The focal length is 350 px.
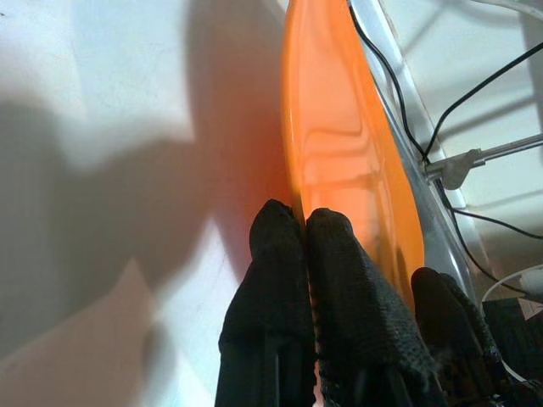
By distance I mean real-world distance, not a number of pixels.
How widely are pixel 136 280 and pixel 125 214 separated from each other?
0.066ft

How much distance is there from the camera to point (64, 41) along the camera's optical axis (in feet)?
0.337

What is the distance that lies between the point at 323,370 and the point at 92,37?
12.0 cm

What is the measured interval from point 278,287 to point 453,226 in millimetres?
661

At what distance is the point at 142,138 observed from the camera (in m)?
0.116

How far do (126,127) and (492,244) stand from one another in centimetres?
79.0

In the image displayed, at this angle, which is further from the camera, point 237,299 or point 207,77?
point 207,77

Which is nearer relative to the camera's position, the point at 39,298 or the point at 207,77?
the point at 39,298

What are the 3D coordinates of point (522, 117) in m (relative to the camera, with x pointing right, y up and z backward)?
(0.368, 0.133, -0.498)

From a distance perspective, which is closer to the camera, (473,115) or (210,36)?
(210,36)

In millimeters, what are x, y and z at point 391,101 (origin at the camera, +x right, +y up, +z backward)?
(166, 149, -477)

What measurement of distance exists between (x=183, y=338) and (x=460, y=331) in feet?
0.438

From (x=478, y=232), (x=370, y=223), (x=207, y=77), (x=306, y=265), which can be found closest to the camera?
(x=306, y=265)

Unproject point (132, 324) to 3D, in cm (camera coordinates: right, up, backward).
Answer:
(-4.1, -3.4, -10.0)

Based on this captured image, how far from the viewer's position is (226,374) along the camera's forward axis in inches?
2.38

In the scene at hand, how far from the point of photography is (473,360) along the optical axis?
161 mm

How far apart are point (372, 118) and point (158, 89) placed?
15.7cm

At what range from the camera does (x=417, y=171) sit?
0.505m

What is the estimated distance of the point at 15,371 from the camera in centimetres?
8.4

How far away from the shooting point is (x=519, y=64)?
440 mm

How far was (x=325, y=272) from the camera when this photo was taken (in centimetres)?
7.1

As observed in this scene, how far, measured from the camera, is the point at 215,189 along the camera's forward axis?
13.6 cm

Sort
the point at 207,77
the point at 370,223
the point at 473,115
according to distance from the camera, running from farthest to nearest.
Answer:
the point at 473,115
the point at 370,223
the point at 207,77
